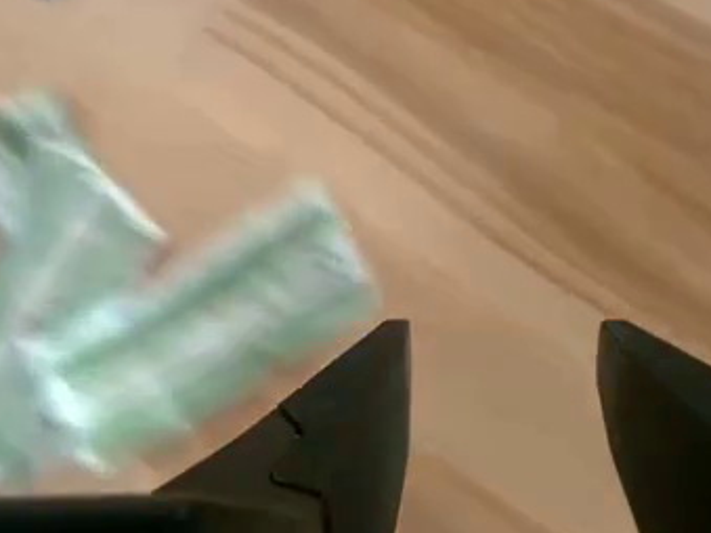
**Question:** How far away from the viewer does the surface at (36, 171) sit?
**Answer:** 187 mm

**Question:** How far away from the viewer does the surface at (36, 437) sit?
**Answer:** 193 mm

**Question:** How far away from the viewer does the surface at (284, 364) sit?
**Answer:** 171 mm

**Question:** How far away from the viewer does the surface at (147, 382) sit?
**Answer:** 184 mm

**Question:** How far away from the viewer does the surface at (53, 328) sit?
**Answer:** 189 mm

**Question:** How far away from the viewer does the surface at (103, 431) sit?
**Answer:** 191 mm

